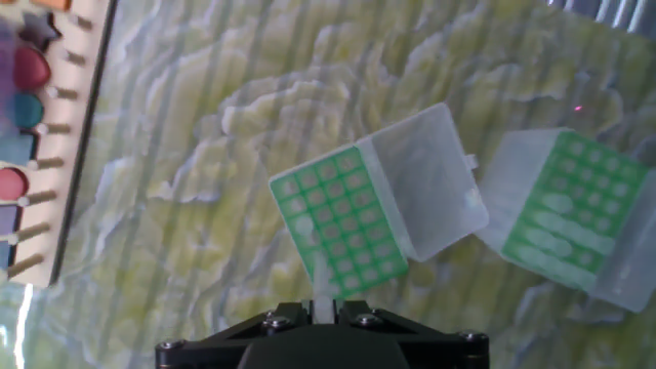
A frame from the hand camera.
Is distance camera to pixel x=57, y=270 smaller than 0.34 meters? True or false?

False

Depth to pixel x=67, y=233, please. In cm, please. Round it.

Depth: 53 centimeters.

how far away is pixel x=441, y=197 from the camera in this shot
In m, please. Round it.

I'd estimate 0.54 meters.

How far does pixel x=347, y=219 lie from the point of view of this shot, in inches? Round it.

Somewhere near 16 inches.

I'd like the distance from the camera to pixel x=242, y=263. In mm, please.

I'd say 545 millimeters.

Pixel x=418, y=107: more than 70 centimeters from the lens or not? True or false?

False

